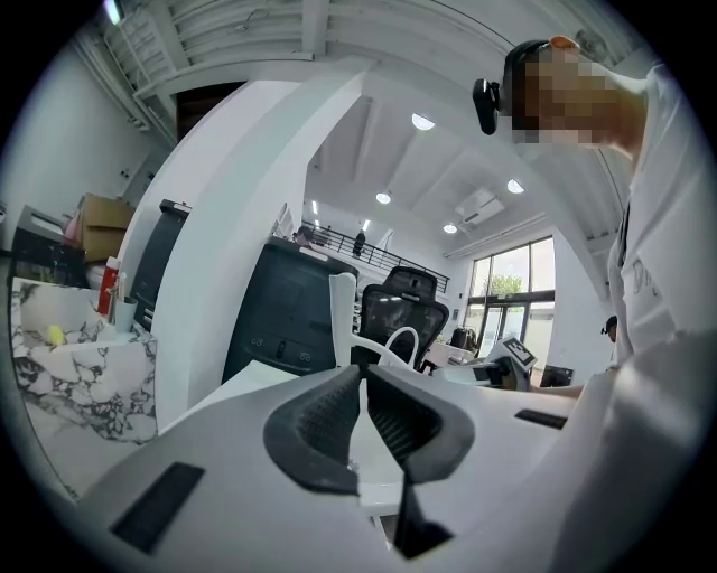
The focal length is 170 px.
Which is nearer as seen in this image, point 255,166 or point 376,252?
point 255,166

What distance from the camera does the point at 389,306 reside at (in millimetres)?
922

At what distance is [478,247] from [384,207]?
12.510ft

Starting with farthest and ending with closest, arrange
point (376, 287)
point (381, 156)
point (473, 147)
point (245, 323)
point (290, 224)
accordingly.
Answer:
point (381, 156) > point (473, 147) > point (290, 224) > point (376, 287) > point (245, 323)

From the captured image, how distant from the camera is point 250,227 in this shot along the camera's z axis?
1.646ft

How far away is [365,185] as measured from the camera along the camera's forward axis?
18.801 feet

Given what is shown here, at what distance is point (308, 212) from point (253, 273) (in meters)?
6.25

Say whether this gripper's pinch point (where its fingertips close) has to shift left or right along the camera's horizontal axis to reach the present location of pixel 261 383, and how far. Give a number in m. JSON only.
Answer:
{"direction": "left", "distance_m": 0.322}

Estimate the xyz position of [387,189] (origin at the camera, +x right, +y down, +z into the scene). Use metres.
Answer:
(1.058, -3.331, 5.500)

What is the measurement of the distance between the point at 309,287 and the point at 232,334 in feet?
1.34

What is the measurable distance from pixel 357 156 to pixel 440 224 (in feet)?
12.75

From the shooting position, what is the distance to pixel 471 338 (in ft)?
15.23

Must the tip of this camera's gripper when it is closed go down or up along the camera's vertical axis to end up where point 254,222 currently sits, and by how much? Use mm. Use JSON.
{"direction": "up", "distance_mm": 267}

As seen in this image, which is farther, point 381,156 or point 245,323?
point 381,156

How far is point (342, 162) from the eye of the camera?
5.21 m

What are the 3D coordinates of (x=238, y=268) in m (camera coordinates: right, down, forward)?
(-0.409, -0.053, 0.512)

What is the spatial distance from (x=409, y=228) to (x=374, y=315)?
6017 mm

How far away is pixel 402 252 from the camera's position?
6.36m

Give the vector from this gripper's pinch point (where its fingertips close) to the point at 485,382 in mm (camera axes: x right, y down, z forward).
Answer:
(153, 71, 55)

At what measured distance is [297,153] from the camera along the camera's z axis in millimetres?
577

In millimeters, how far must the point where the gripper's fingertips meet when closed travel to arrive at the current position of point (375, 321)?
868

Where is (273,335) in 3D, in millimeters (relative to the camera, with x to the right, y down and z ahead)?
(-360, 224, 674)

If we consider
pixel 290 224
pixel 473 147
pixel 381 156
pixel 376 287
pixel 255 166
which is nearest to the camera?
pixel 255 166

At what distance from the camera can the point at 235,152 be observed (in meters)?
0.45

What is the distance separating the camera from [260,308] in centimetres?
67.5

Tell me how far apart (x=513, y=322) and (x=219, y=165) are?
6276 millimetres
